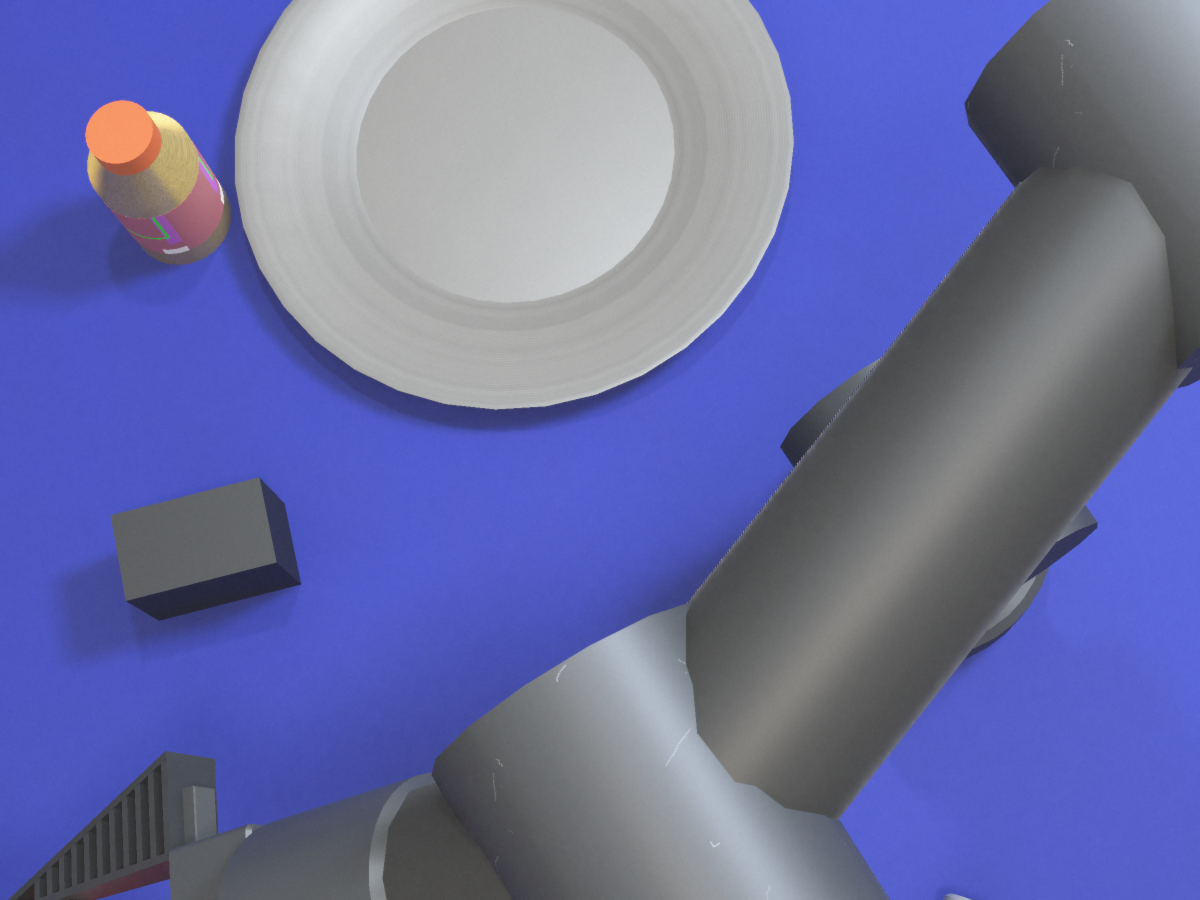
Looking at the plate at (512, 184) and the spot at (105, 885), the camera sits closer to the spot at (105, 885).
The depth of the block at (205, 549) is 83.6 centimeters.
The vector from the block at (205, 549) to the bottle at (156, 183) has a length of 16.5 centimeters.
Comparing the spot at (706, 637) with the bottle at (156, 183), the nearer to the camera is the spot at (706, 637).
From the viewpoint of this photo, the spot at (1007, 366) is 48.9 centimeters away.
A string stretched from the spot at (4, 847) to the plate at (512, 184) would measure 38.6 centimeters.
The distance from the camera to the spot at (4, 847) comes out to 85.8 centimeters.
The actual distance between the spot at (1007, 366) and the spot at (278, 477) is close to 48.0 centimeters.
